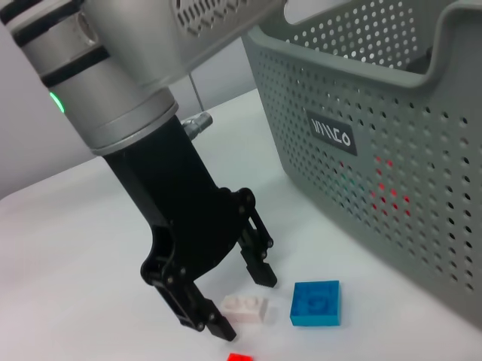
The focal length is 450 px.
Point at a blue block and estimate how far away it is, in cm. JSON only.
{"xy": [317, 300], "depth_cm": 30.9}
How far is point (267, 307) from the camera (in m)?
0.33
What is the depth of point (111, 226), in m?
0.49
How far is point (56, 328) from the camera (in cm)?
37.9
